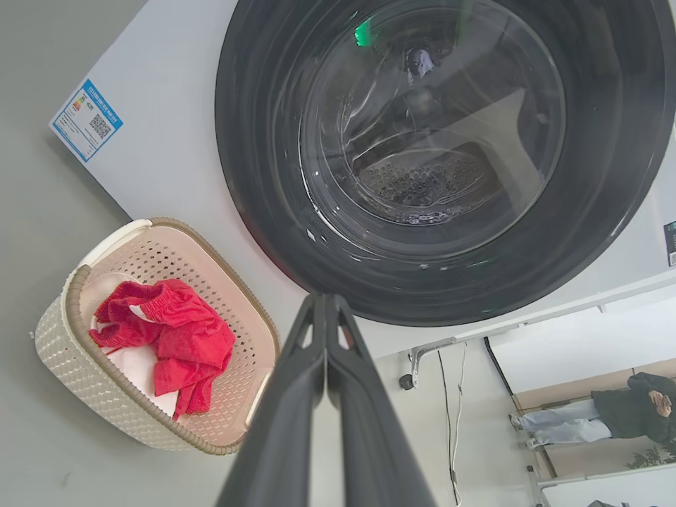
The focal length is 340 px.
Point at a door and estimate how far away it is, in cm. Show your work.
Location: (618, 177)
Endpoints: (222, 163), (660, 163)
Size in pixels = 660 - 222 = 438 px
Real size: about 44.1 cm
Distance = focal length * real size / size in pixels = 340 * 44.1 / 438 = 34.2 cm
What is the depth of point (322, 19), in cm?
34.2
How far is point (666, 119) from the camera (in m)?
0.273
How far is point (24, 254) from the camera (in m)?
0.417
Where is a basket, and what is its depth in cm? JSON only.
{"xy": [82, 373], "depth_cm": 33.9}
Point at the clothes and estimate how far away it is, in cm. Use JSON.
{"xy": [174, 342], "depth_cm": 42.3}
